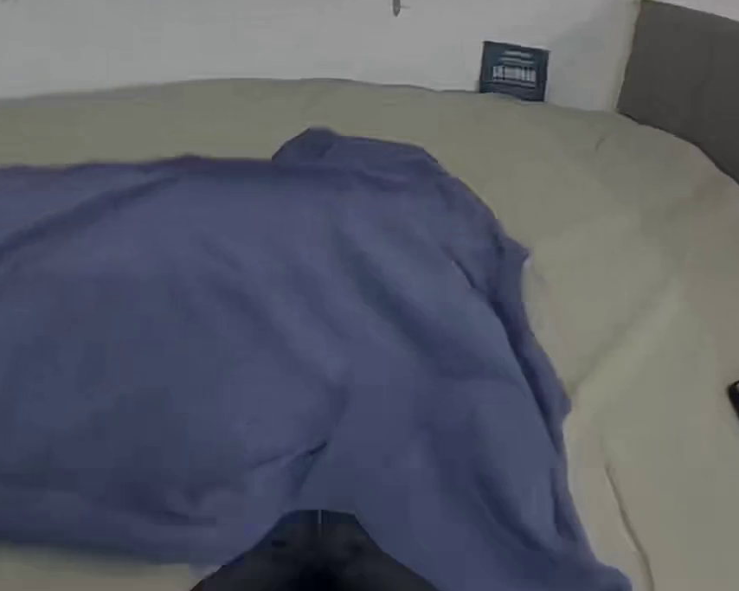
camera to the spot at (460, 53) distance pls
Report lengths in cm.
Around 109.6 cm
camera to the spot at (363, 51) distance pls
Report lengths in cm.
Around 107.7 cm
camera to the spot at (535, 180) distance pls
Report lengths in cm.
Around 62.1 cm
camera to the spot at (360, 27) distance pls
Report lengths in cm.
Around 104.4 cm
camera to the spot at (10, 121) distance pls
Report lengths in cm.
Around 76.4 cm
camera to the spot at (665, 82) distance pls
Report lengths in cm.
Around 88.6 cm
